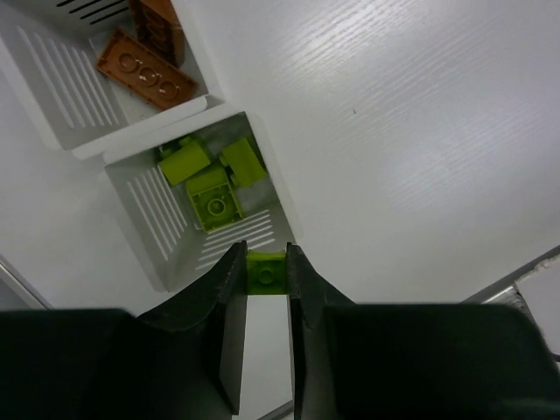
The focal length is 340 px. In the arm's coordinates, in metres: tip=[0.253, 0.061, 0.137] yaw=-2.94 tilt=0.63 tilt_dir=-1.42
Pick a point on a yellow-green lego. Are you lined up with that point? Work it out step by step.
Yellow-green lego: pixel (211, 192)
Spot straight below the gripper: (267, 253)
Gap right in the image: about -0.043 m
Gap up in the image: about 0.006 m
Image right, in the arm's axes = (cos(yaw), sin(yaw)) = (cos(-2.94), sin(-2.94)) = (-0.980, -0.200)
Image up, in the arm's axes = (-sin(yaw), cos(yaw)) = (0.200, -0.980)
Move = gap right * image right + gap up * image up = -0.043 * (-0.980, -0.200) + 0.006 * (0.200, -0.980) = (0.043, 0.003) m
Goal = tip + move = (0.253, 0.061) + (0.043, 0.003) = (0.296, 0.064) m
Length of the move = sqrt(0.043^2 + 0.003^2) = 0.043 m
Lined up (within 0.02 m)? 0.043 >= 0.02, so no
